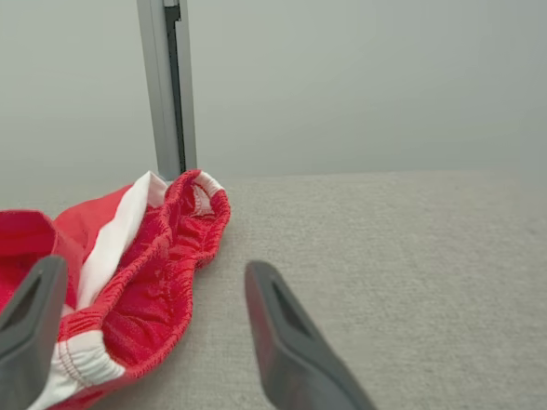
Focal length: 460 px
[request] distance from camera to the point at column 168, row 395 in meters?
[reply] 0.197 meters
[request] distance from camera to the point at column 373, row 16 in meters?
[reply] 0.634 meters
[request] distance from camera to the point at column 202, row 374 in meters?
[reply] 0.209 meters
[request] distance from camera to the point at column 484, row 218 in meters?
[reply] 0.360 meters
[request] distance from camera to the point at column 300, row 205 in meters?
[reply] 0.370 meters
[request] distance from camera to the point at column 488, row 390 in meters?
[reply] 0.219 meters
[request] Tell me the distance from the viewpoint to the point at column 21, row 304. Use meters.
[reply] 0.081 meters
